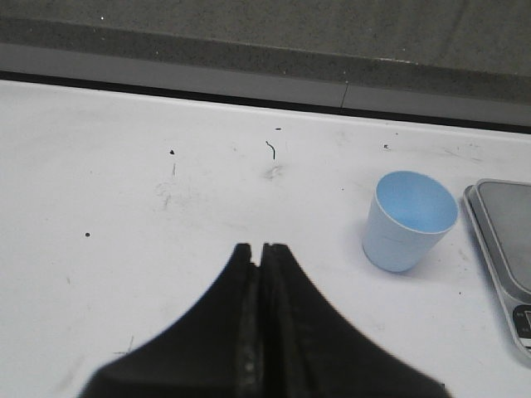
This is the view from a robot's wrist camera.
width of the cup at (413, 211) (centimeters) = 10
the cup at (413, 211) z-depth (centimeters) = 43
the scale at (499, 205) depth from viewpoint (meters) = 0.44
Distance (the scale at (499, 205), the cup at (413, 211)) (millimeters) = 98
